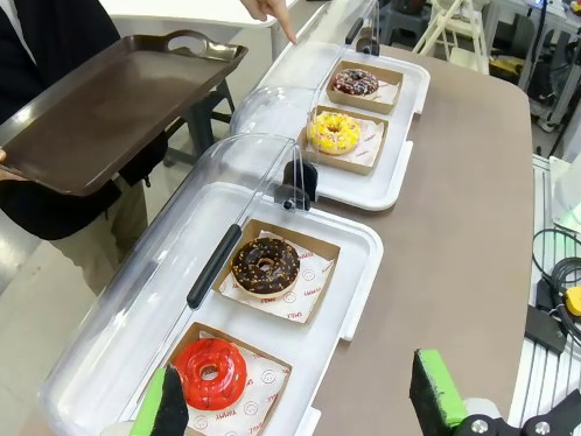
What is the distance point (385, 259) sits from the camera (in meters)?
0.656

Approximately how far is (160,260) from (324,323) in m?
0.255

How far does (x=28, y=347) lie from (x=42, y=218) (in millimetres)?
1076

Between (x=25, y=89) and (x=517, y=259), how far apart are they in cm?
84.6

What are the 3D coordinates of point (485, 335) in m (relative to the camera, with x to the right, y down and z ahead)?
(0.297, 0.170, 0.577)

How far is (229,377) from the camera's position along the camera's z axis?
48.0cm

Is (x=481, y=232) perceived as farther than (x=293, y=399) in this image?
Yes

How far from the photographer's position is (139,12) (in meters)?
1.169

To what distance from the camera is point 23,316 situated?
1.475 meters

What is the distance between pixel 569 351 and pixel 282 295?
636mm

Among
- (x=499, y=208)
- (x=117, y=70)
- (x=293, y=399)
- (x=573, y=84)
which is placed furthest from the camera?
(x=573, y=84)

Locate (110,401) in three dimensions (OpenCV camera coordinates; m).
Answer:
(-0.223, 0.229, 0.460)

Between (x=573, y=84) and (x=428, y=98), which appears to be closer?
(x=428, y=98)

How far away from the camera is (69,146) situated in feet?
1.550

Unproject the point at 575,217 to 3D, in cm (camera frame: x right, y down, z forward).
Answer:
(70.7, -1.3, 88.6)

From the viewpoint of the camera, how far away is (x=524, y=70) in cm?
249.8

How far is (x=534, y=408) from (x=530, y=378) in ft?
0.211

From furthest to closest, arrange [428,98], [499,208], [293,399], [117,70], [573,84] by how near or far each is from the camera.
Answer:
[573,84], [428,98], [499,208], [117,70], [293,399]

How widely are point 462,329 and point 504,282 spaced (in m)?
0.130

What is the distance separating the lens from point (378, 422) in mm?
487

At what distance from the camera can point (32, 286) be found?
157.1 centimetres

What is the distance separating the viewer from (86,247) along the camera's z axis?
33.19 inches

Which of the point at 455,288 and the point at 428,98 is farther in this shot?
the point at 428,98
